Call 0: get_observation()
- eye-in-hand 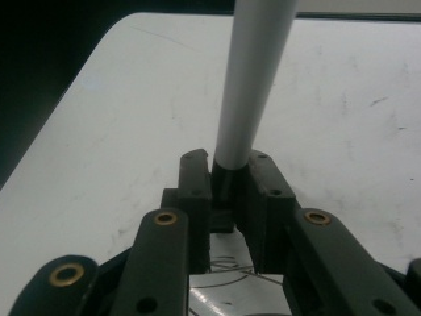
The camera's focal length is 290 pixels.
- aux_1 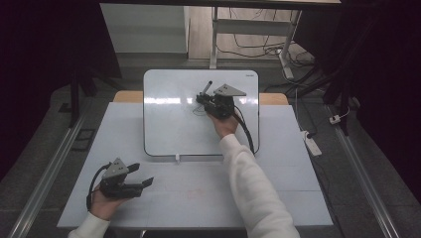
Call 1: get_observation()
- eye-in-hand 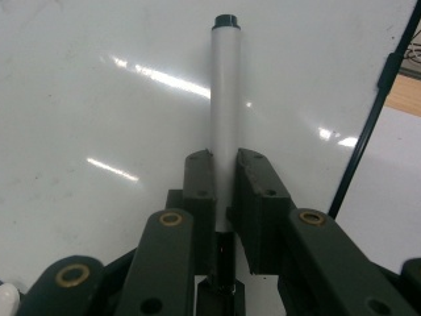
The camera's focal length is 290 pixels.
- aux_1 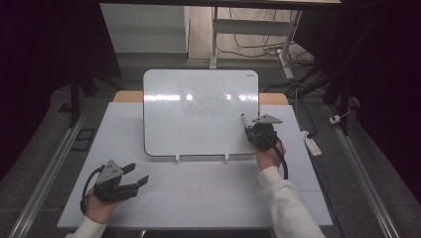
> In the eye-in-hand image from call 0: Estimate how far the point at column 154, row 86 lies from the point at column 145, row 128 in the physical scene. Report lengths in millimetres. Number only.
31
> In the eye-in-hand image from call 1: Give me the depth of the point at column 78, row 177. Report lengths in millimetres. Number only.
122
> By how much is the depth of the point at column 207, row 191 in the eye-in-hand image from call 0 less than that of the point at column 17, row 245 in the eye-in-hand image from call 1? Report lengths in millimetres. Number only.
50
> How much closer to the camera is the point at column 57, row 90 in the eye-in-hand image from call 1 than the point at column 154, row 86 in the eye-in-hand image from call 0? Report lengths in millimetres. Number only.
59
